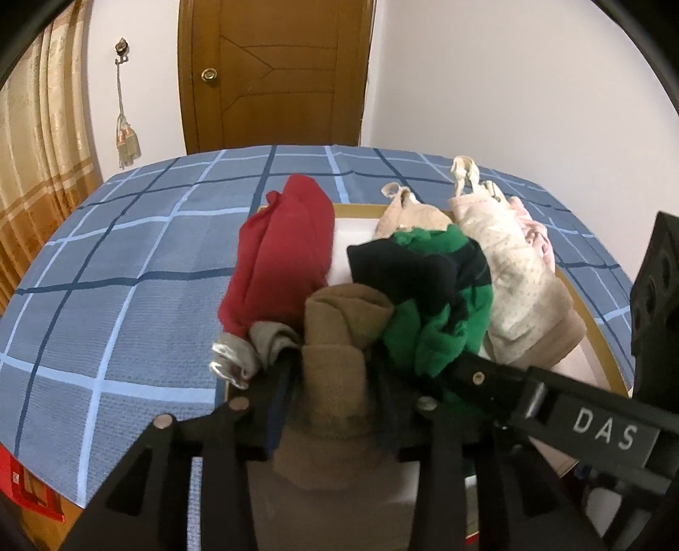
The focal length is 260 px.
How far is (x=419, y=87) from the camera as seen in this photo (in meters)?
0.802

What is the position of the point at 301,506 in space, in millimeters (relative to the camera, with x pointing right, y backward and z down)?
(-14, -89, 102)

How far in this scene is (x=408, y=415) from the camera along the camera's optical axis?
0.216ft

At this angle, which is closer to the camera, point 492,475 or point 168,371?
point 492,475

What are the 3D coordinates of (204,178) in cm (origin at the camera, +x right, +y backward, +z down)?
(-18.9, -32.7, -16.4)

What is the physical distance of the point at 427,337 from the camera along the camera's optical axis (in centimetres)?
8.3

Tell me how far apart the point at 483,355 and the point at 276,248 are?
0.145 m

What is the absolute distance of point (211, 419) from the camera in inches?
2.39

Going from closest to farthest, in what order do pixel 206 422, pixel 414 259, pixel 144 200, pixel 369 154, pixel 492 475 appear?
pixel 492 475 → pixel 206 422 → pixel 414 259 → pixel 144 200 → pixel 369 154

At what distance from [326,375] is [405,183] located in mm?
339

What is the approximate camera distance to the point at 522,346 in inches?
4.85

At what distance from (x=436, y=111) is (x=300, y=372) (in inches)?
43.27

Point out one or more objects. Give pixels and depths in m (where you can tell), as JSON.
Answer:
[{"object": "folded tan garment", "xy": [340, 322], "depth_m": 0.092}, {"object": "curtain", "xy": [38, 170]}, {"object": "grey sock", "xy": [267, 339], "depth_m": 0.093}, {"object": "brown door", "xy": [276, 72], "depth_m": 0.799}, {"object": "blue checked bedsheet", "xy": [127, 276], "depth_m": 0.184}, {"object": "red garment", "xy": [280, 254], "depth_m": 0.126}]

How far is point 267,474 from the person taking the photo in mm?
99

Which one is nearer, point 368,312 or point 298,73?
point 368,312

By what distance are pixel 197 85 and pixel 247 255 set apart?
3.588 feet

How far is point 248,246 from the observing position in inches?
5.31

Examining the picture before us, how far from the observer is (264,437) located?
0.190 feet
